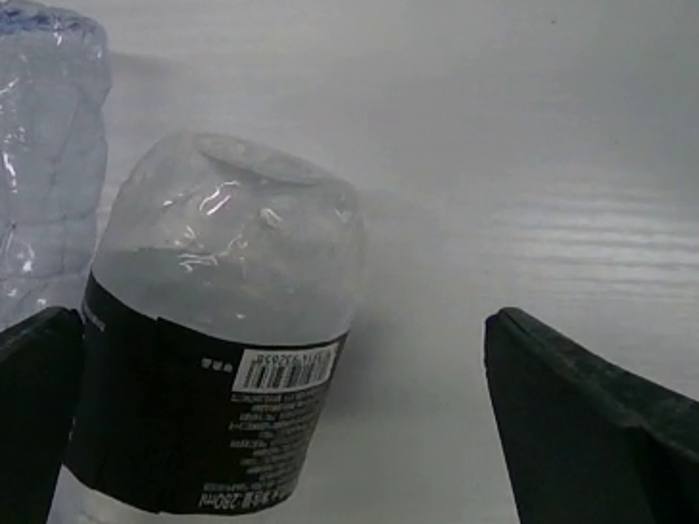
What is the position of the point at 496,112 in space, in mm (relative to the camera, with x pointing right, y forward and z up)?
(42, 219, 43)

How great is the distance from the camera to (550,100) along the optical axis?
0.717 ft

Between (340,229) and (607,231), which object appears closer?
(340,229)

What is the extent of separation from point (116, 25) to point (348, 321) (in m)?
0.119

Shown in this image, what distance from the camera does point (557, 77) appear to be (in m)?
0.219

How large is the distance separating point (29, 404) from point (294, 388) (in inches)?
2.25

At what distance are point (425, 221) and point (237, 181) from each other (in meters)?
0.077

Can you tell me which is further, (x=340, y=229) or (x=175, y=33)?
(x=175, y=33)

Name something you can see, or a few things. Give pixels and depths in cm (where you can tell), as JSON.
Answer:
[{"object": "black-labelled bottle", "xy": [214, 386], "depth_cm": 15.2}, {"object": "crumpled clear bottle", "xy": [2, 196]}]

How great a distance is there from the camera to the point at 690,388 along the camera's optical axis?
21.4cm

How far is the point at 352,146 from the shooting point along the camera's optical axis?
21.8 centimetres

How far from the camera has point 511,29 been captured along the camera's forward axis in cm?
22.0

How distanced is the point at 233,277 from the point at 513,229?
0.318ft

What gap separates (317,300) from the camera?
6.31 inches

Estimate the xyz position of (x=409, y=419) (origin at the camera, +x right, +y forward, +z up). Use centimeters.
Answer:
(1.7, 21.5, -4.4)

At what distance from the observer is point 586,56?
21.9 centimetres

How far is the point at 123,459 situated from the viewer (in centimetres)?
15.6
